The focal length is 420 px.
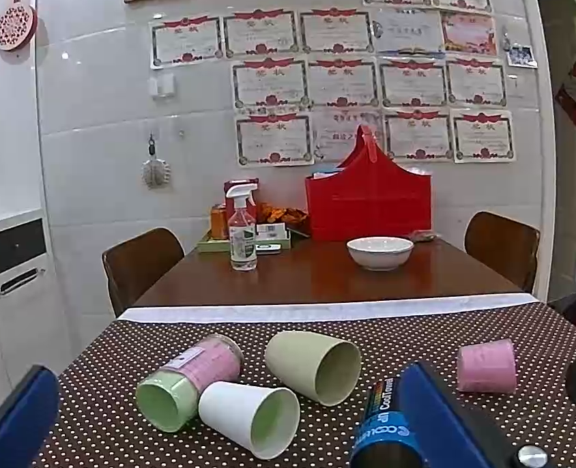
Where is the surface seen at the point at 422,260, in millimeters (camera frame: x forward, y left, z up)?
(1075, -357, -68)

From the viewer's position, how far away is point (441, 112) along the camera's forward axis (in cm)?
148.7

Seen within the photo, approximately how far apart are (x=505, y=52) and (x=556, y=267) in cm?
155.5

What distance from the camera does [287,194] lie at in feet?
5.085

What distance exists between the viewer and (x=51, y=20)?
4.614 feet

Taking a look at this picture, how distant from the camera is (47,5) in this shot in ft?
4.564

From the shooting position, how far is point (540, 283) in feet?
5.287

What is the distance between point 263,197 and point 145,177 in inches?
18.19

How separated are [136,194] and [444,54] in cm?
132.3

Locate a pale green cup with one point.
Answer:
(312, 366)

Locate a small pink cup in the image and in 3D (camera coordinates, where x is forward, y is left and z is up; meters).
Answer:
(486, 366), at (0.435, -0.236, -0.149)

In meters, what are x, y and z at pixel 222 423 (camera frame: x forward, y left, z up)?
(0.380, 0.061, -0.187)

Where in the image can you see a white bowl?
[379,252]

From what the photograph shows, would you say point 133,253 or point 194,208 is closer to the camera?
point 133,253

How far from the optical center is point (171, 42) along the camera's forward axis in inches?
56.75

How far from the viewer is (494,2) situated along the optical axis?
4.559ft

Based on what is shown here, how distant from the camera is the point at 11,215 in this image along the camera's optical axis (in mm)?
1400

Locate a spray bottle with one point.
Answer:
[242, 232]

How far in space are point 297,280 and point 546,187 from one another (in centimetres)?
126.9

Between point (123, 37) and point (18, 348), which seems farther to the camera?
point (123, 37)

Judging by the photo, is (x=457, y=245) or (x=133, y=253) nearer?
(x=133, y=253)

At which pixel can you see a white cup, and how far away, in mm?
[251,417], 354 mm
